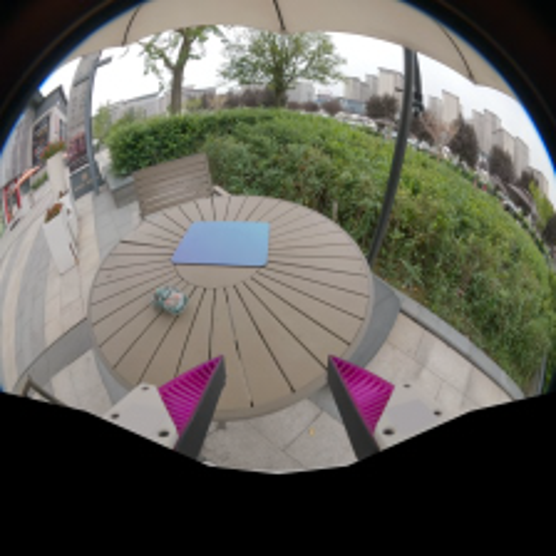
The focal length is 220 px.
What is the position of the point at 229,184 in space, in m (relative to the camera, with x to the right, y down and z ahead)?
(-0.620, -1.175, 2.545)

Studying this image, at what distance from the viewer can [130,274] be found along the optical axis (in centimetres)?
49.6

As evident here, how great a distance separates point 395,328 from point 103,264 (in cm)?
167.2

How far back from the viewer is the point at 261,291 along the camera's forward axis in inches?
19.15

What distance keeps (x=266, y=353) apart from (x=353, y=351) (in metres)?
0.169

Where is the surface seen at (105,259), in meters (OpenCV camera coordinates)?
(-0.561, -0.058, 0.534)

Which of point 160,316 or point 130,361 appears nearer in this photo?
point 130,361

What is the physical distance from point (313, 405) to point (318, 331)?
81.6 centimetres

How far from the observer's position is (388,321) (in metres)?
1.267

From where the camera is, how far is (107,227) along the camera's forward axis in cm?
206.2

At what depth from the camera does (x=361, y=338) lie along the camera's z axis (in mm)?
409

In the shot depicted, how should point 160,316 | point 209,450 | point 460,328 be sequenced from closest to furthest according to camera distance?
point 160,316 < point 209,450 < point 460,328

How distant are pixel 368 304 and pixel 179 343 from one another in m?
0.418

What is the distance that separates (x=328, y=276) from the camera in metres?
0.532

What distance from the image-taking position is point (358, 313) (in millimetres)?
453

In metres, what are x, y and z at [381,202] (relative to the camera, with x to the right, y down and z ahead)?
(0.755, -0.552, 1.406)

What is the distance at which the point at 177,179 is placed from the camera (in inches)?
43.01

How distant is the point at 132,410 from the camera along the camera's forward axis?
0.223 ft

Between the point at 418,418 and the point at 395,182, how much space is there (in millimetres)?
985

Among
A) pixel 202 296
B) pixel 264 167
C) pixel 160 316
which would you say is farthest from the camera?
pixel 264 167

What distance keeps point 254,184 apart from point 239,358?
2.379 meters

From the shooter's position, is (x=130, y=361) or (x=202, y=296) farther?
(x=202, y=296)
